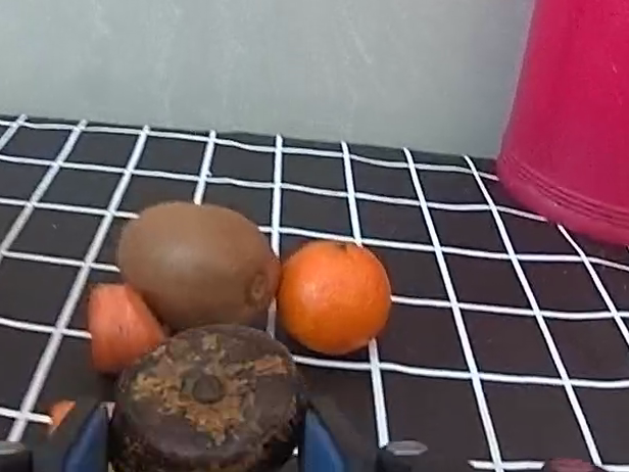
If the picture were reflected across its vertical centre line, is the small orange fruit located at 333,286 then to the right or left of the kiwi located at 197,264?
A) right B) left
B
Would a rightward swipe starting at the kiwi, as seen by the camera, head toward the small orange fruit located at 333,286?
A) yes B) no
A
